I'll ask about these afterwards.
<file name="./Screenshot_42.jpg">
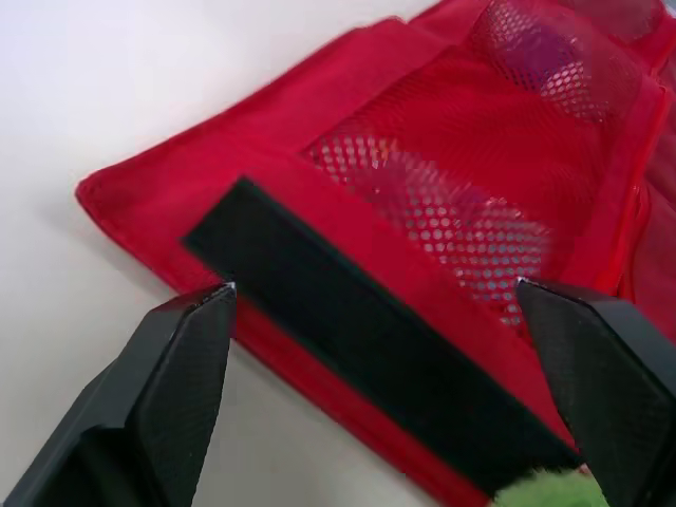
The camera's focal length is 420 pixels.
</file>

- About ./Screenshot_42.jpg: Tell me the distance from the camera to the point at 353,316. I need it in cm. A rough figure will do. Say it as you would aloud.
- ten centimetres
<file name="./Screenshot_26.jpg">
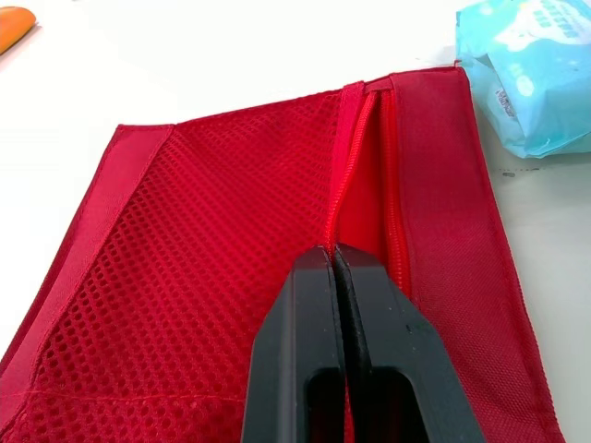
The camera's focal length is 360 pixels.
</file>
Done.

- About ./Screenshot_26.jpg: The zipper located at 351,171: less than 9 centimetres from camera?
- no
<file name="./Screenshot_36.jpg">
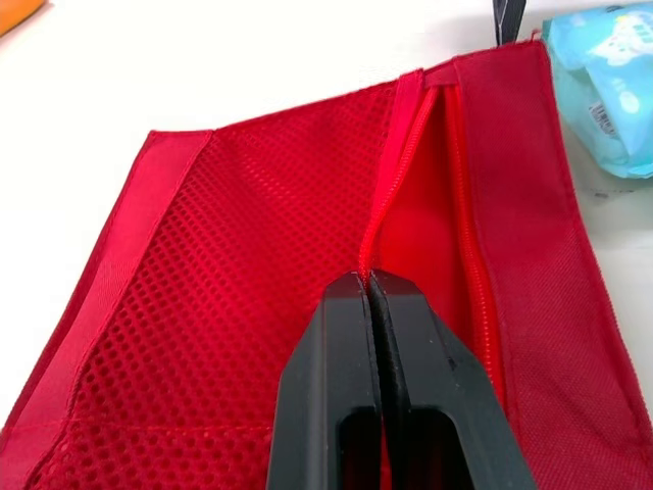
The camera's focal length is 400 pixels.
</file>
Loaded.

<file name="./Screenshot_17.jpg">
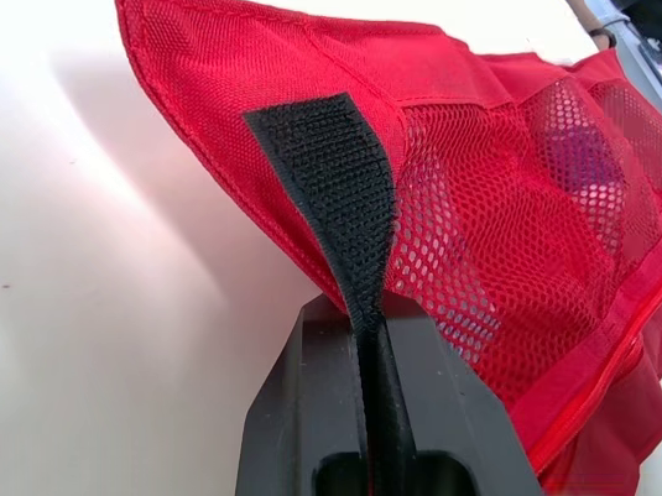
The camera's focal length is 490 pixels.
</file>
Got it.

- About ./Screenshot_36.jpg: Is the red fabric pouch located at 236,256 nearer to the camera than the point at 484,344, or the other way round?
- the point at 484,344
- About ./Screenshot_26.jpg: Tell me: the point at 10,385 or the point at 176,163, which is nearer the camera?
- the point at 10,385
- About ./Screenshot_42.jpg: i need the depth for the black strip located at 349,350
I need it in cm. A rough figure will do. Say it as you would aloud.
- ten centimetres
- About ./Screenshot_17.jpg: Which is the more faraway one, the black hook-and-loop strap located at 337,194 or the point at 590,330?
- the point at 590,330
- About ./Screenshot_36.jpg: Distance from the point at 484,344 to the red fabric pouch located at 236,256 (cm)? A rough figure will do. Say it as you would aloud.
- eight centimetres
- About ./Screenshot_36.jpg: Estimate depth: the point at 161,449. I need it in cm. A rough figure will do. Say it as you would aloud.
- ten centimetres
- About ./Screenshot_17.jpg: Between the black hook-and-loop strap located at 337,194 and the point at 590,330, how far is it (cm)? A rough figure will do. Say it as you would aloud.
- ten centimetres
